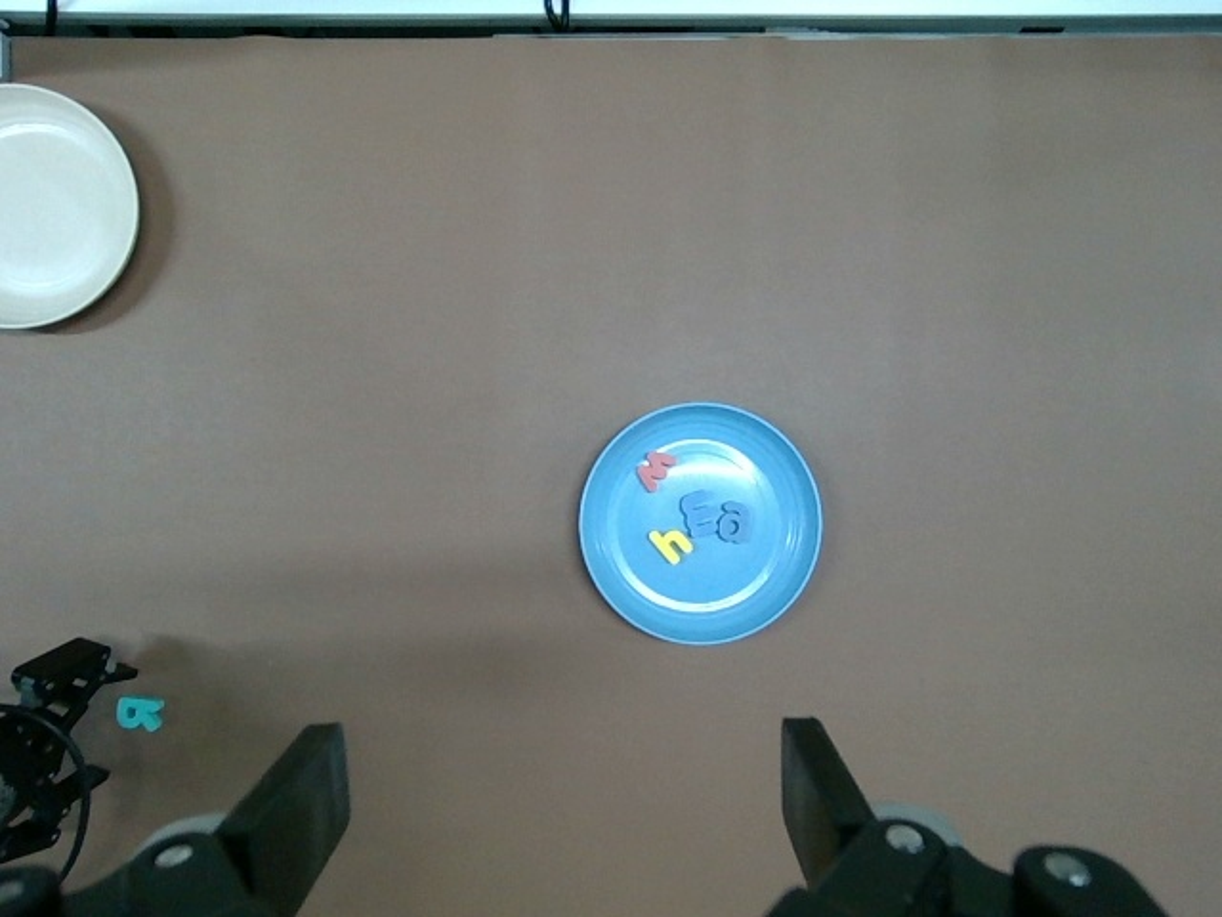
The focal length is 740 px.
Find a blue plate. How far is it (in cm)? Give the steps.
Position in the image: (701, 514)
Opposite edges: (579, 523), (821, 523)
Size in pixels = 821 − 579 = 242 px
Real size ≈ 19.8 cm
Depth = focal length × real size ÷ size in pixels = 740 × 19.8 ÷ 242 = 60.5 cm
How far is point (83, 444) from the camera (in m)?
0.62
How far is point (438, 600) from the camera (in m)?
0.62
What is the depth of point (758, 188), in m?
0.63
